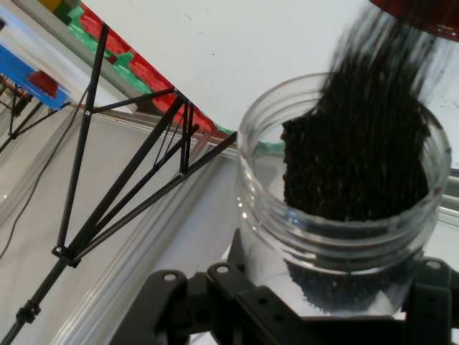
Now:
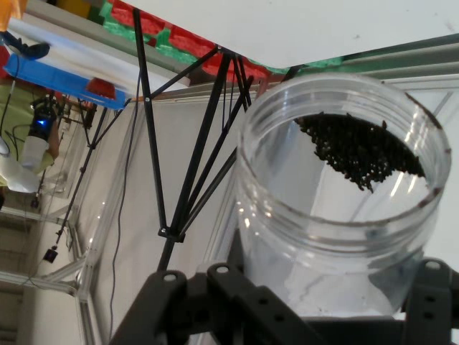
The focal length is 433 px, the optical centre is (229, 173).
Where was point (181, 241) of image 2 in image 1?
[74, 266]
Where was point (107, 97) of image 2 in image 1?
[47, 93]
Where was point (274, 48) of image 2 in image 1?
[226, 109]
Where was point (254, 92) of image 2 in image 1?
[196, 140]
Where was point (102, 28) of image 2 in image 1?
[66, 28]
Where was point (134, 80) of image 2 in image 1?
[81, 88]
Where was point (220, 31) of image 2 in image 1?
[181, 76]
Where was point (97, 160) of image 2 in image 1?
[13, 152]
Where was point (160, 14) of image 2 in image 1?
[128, 40]
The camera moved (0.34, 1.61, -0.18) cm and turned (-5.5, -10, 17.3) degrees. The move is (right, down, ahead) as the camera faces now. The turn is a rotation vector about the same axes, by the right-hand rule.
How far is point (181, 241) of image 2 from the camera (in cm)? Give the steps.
Same point in image 1: (74, 266)
Lens distortion: small
Corrected for the turn = (74, 266) rotated by (5.5, 10, -17.3) degrees = (182, 249)
Parallax in y = 249 - 241 = 8 px, too small to triangulate
Depth ≈ 98.5 cm
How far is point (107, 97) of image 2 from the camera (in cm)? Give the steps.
Same point in image 1: (47, 93)
Lens distortion: small
Corrected for the turn = (47, 93) rotated by (5.5, 10, -17.3) degrees = (107, 101)
Parallax in y = 101 - 97 = 4 px, too small to triangulate
Depth ≈ 194.6 cm
